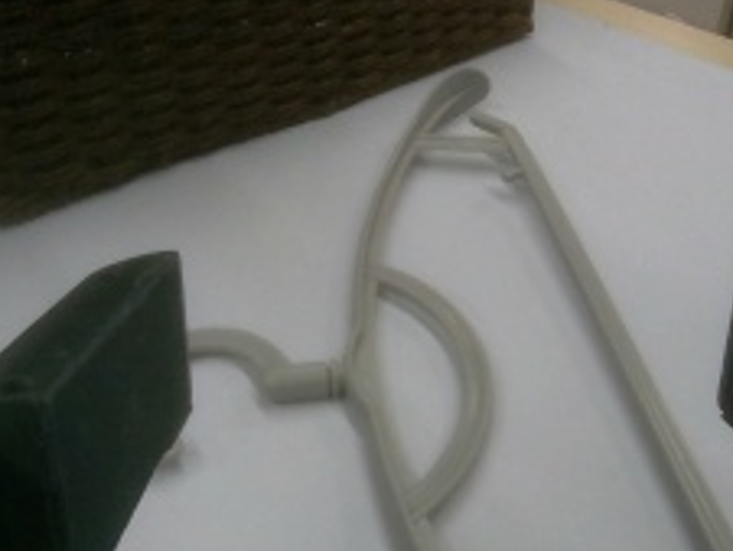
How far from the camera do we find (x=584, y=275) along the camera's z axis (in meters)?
0.299

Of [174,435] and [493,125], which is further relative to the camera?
[493,125]

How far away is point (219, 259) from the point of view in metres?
0.321

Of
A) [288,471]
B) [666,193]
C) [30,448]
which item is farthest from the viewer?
[666,193]

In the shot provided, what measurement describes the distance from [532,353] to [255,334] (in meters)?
0.108

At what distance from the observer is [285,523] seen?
223 mm

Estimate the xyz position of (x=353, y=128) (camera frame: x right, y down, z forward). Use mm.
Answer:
(-7, -85, 408)

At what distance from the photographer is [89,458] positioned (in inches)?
2.90

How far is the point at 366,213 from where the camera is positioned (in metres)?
0.345

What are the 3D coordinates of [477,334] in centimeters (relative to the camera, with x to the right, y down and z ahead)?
(4.4, 2.3, 28.1)

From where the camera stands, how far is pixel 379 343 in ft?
0.915

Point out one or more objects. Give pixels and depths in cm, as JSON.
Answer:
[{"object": "basket wall", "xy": [187, 27], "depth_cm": 34.6}]

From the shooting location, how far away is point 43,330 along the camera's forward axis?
0.255ft

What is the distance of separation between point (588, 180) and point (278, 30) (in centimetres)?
18.2

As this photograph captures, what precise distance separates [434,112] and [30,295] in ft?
0.749

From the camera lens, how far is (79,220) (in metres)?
0.348

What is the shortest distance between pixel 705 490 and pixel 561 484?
0.044m

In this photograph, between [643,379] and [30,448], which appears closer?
[30,448]
